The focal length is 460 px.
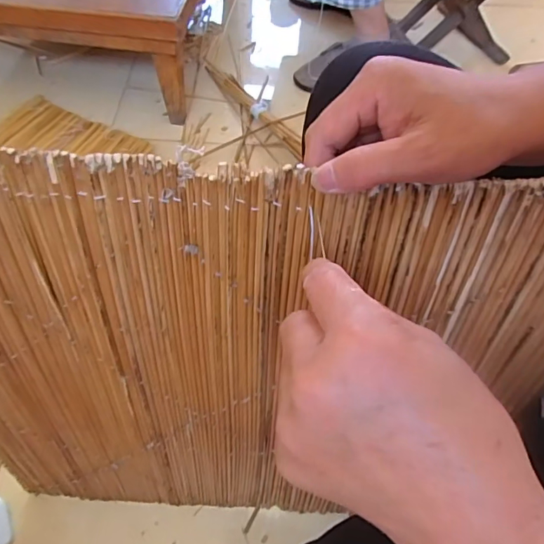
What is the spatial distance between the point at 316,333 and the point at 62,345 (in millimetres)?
237

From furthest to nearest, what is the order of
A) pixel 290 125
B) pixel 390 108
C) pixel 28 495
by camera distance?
pixel 290 125, pixel 28 495, pixel 390 108

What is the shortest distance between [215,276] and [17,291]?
0.14 m

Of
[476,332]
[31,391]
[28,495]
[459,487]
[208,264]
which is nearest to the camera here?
[459,487]

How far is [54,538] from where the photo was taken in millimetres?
557

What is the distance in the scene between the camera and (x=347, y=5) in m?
0.97

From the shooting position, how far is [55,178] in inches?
9.47

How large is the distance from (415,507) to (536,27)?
5.090 ft

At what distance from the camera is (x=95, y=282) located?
0.29 meters

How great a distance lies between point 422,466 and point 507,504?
31mm

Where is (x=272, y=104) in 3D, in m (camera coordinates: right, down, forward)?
(-0.006, -0.352, 0.989)

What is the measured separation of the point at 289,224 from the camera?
0.876ft

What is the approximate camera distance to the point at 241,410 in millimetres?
407

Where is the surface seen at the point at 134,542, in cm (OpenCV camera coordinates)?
(-17.8, 34.5, 56.5)

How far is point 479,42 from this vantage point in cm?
115.1

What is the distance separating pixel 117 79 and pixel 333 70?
35.11 inches

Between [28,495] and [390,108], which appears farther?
[28,495]

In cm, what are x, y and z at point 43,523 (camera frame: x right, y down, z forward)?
(-29.8, 32.6, 56.3)

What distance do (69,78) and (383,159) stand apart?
3.433 ft

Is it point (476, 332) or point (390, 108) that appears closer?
point (390, 108)

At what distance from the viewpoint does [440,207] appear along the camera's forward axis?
262 mm

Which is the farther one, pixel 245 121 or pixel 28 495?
pixel 245 121

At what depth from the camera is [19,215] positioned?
0.26 metres
